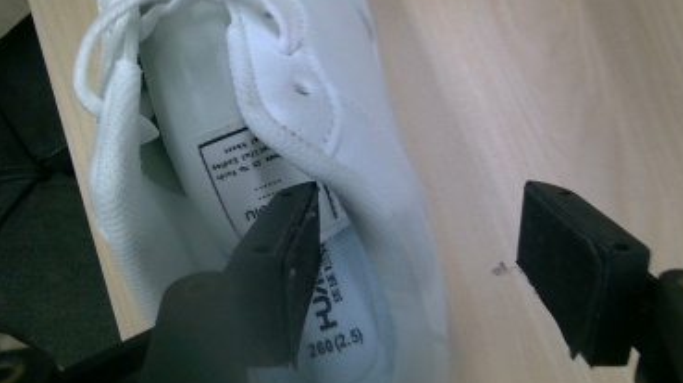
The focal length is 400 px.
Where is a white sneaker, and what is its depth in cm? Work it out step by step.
Position in the image: (247, 34)
Edge pixels: (95, 210), (410, 165)
Size in the image = sqrt((410 - 95)^2 + (210 - 165)^2) = 318 px
Real size ≈ 8.0 cm
Depth = focal length * real size / size in the image = 400 * 8.0 / 318 = 10.1 cm
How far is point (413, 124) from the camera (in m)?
0.196
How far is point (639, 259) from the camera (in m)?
0.068
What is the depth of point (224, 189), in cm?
13.1
